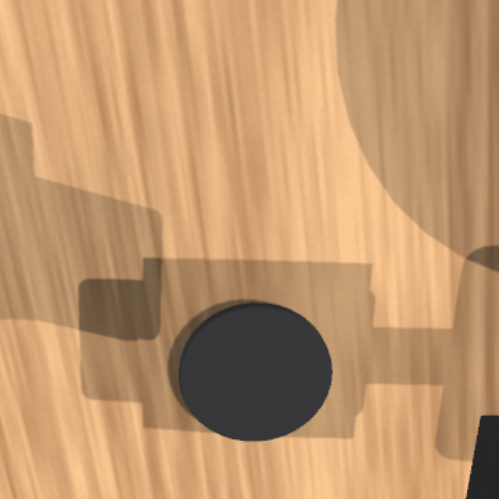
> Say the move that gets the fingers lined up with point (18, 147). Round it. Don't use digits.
Two centimetres left, then three centimetres up.
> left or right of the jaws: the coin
Right.
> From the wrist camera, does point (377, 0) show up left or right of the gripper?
Right.
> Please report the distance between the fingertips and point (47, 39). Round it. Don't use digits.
Six centimetres.
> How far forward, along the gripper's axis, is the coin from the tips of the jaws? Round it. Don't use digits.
Four centimetres.
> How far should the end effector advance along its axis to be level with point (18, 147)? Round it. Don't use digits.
Four centimetres.
